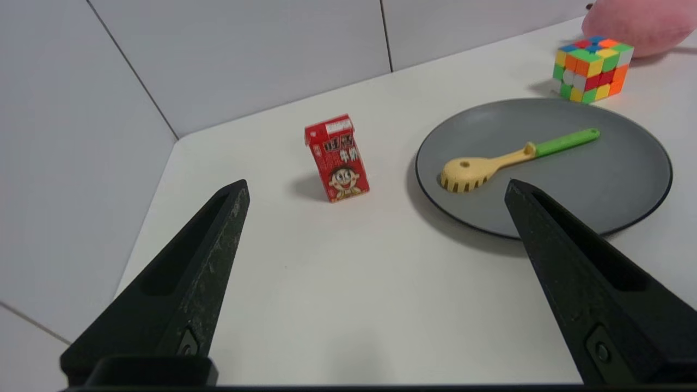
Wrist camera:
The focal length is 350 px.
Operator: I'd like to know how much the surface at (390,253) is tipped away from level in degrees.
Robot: 0°
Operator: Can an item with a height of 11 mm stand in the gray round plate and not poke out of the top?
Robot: yes
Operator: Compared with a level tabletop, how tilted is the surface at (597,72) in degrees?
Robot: 89°
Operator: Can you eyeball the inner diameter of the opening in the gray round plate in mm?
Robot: 206 mm
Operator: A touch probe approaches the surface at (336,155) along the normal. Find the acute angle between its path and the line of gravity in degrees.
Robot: 90°
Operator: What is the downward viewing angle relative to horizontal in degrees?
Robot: 41°
